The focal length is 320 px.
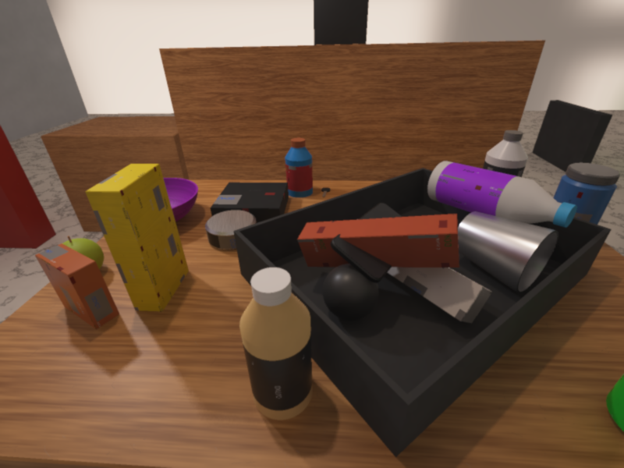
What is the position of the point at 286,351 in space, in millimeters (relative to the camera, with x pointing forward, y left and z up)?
(245, 19, -90)

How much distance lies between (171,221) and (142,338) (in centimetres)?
15.0

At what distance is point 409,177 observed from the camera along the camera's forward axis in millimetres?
606

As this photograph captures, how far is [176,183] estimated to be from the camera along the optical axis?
2.198 feet

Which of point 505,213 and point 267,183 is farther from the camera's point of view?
point 267,183

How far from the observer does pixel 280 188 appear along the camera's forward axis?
65.4cm

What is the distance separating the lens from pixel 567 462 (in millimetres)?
257

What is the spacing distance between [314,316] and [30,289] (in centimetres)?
162.5

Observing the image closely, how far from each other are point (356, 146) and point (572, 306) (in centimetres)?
59.5

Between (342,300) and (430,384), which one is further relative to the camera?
(342,300)

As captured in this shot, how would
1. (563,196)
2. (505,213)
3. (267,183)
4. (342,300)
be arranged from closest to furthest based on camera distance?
(342,300)
(505,213)
(563,196)
(267,183)

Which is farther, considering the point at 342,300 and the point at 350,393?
the point at 342,300

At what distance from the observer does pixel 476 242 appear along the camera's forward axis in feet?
1.399

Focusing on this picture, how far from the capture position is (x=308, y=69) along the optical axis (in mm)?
765

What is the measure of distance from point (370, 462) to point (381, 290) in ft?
0.687

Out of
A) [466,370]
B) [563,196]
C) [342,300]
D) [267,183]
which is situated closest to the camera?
[466,370]

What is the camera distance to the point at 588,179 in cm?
47.4

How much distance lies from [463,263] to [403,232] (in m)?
0.187

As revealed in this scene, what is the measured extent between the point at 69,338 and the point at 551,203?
0.618 meters

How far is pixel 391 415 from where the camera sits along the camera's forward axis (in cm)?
24.7

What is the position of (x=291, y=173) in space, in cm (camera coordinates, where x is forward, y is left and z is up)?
(67.4, 4.4, 12.8)

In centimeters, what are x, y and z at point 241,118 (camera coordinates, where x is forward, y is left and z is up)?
(83.6, 18.5, 30.1)

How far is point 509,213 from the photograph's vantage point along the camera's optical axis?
435 millimetres
